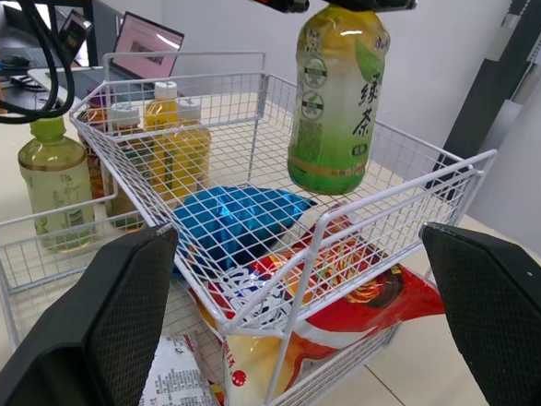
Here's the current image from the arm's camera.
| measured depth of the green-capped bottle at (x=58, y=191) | 0.364 m |
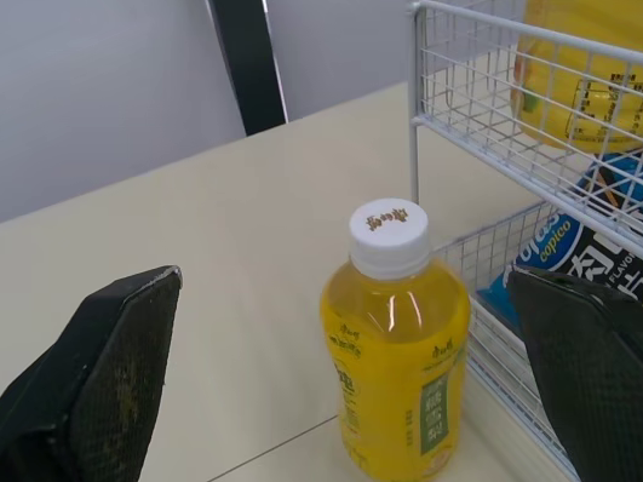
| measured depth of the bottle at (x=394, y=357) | 0.182 m |
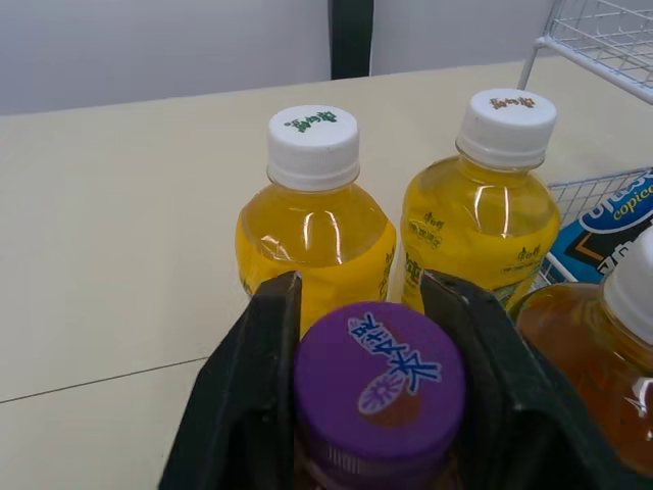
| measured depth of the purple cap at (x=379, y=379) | 0.067 m |
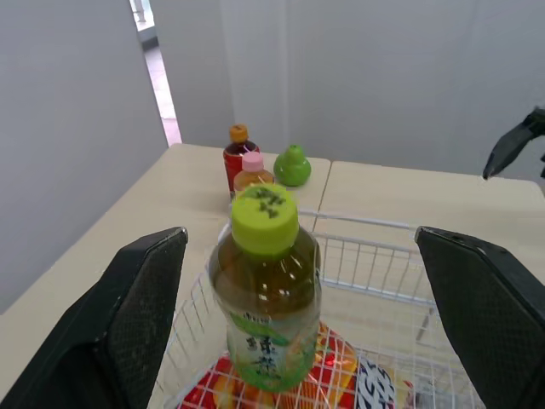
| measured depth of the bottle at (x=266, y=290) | 0.154 m |
